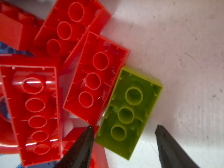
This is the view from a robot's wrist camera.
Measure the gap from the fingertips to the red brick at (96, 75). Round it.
5cm
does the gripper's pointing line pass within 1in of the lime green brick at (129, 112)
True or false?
true
